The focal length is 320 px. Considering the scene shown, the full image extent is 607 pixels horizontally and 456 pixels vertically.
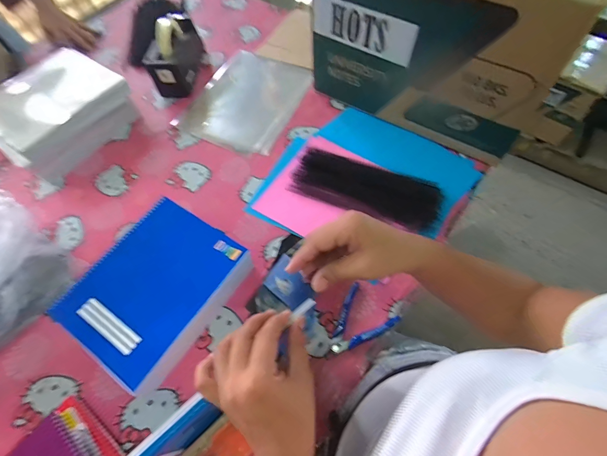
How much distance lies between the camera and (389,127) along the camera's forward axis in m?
0.700

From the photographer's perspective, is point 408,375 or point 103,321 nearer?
point 408,375

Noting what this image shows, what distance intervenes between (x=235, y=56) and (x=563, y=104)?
1.536m

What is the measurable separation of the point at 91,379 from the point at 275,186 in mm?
438

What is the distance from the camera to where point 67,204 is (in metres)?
0.648

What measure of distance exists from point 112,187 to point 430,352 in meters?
0.670

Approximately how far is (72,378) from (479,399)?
0.556m

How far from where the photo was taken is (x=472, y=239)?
146.3 cm

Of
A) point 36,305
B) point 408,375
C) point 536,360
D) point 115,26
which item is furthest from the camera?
point 115,26

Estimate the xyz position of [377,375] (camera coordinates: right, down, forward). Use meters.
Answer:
(0.098, 0.196, 0.423)

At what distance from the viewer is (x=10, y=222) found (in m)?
0.501

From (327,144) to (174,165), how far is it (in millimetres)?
334

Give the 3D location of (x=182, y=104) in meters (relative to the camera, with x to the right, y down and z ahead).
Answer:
(-0.297, -0.302, 0.780)

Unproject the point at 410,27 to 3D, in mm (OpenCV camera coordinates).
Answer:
(179, -334, 530)

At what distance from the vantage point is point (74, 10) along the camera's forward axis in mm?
1512

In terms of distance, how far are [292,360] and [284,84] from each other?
0.699 m

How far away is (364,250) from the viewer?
0.977 ft

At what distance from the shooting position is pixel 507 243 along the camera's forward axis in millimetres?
1506

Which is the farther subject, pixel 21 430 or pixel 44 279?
pixel 44 279

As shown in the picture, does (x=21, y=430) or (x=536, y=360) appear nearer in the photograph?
(x=536, y=360)

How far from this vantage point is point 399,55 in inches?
22.88

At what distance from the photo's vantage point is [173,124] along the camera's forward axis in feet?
2.445

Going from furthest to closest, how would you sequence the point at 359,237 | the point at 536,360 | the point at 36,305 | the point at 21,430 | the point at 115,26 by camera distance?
the point at 115,26 > the point at 36,305 > the point at 21,430 > the point at 359,237 > the point at 536,360
